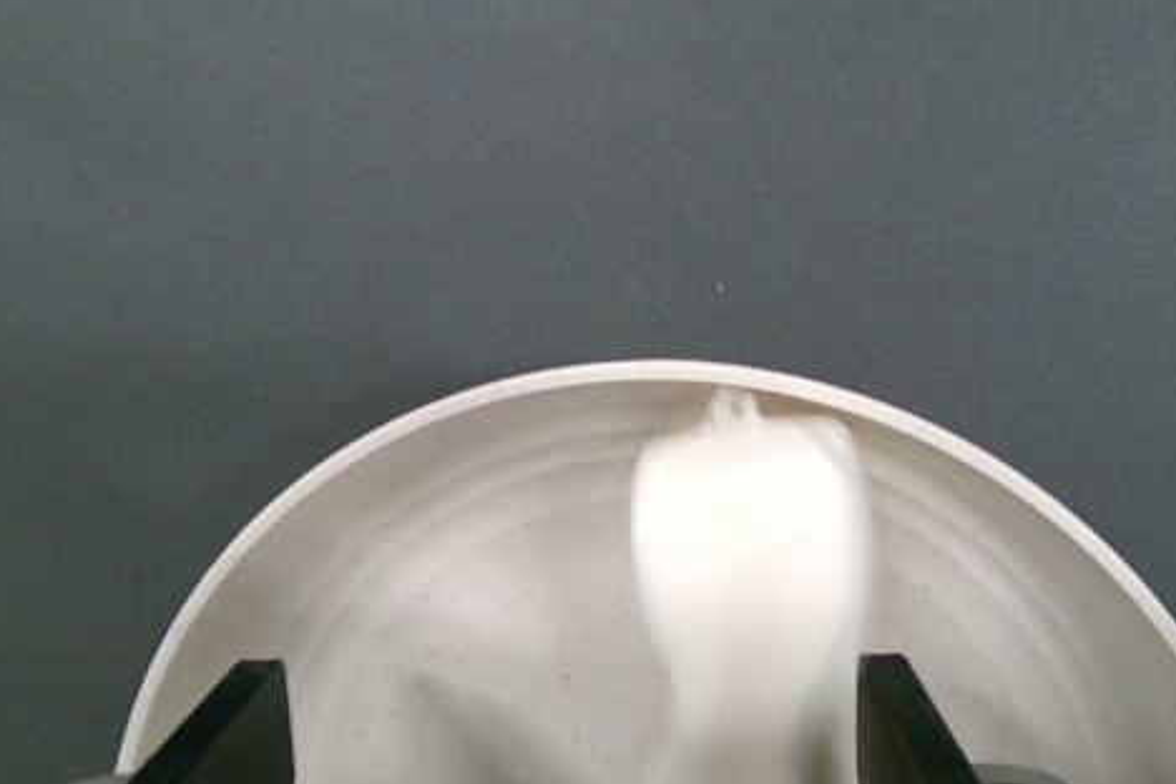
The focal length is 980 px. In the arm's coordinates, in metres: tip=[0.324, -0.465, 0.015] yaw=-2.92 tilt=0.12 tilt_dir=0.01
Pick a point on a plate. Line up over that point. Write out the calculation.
Plate: at (438, 581)
Going straight down, the gripper lands at: (595, 676)
Gap right in the picture ≈ -0.030 m
Gap up in the picture ≈ 0.019 m
Picture right, in the arm's axes = (cos(yaw), sin(yaw)) = (cos(-2.92), sin(-2.92)) = (-0.976, -0.220)
Picture up, in the arm's axes = (-sin(yaw), cos(yaw)) = (0.220, -0.976)
Move = gap right × picture right + gap up × picture up = -0.030 × (-0.976, -0.220) + 0.019 × (0.220, -0.976) = (0.033, -0.012) m
Target = tip + move = (0.324, -0.465) + (0.033, -0.012) = (0.357, -0.477) m
Distance to move = √(0.033² + (-0.012)²) = 0.035 m
Lined up already (within 0.02 m)? 0.035 ≥ 0.02, so no
